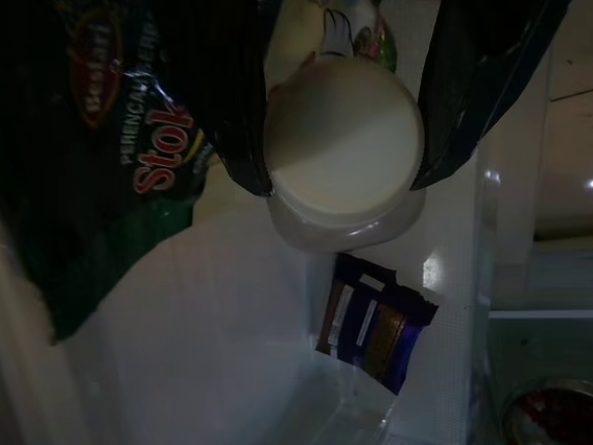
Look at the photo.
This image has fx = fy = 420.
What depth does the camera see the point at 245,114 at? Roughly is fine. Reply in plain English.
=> The point at 245,114 sits about 77 mm away.
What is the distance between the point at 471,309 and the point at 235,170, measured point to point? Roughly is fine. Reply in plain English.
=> Estimated: 192 mm.
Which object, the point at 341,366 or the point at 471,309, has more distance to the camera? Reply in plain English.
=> The point at 341,366 is deeper.
